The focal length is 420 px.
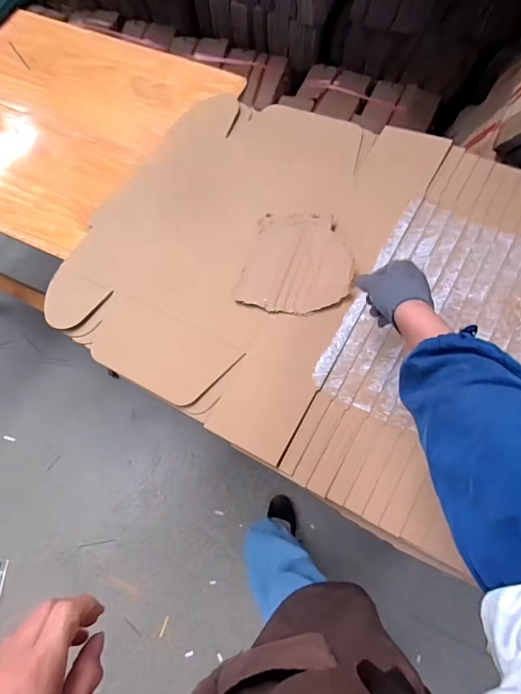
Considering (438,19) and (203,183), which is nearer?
(203,183)

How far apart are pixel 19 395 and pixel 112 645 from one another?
3.036 ft

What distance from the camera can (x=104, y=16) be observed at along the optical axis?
5.450ft

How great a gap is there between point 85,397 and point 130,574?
641 mm

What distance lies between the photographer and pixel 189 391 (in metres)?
0.68

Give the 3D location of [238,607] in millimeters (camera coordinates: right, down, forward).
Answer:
(-69, 803, 1230)

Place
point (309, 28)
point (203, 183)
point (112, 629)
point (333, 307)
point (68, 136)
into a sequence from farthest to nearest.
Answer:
point (309, 28) > point (112, 629) > point (68, 136) > point (203, 183) > point (333, 307)

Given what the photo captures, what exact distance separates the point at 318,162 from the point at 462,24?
733mm

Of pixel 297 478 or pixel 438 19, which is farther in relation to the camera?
pixel 438 19

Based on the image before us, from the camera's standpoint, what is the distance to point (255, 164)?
2.847ft

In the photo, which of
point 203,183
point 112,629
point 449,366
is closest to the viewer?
point 449,366

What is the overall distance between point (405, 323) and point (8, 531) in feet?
4.92

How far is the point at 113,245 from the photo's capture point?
0.82 metres

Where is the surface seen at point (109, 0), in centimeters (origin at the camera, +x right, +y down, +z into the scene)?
(-55.9, -127.3, 162.3)

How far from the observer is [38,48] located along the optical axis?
1.11 m

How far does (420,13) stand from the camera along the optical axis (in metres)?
1.24

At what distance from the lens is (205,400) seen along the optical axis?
2.178ft

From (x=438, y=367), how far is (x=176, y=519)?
1.16 metres

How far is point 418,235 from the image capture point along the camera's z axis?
0.75 meters

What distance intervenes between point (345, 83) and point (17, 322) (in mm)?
1452

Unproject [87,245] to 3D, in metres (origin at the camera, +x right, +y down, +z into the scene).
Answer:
(-0.342, -0.198, 0.829)

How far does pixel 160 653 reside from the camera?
1188 mm

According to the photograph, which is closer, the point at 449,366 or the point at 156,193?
the point at 449,366
